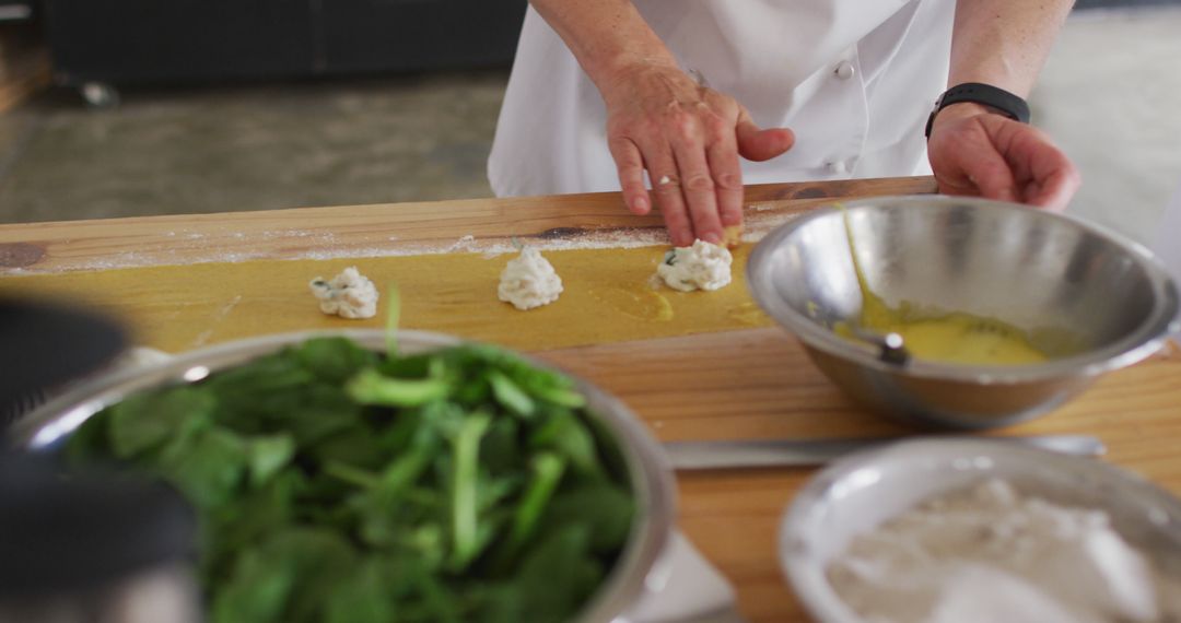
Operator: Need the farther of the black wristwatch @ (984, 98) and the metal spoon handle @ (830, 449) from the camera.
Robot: the black wristwatch
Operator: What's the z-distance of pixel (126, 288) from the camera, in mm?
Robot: 1003 millimeters
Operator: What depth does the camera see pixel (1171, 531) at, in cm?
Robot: 74.3 centimeters
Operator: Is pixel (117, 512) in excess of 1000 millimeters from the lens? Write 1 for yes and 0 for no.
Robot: 0
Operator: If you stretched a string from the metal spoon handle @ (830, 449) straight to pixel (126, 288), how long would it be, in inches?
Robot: 17.8 inches
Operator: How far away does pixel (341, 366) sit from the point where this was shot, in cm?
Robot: 80.2 centimeters
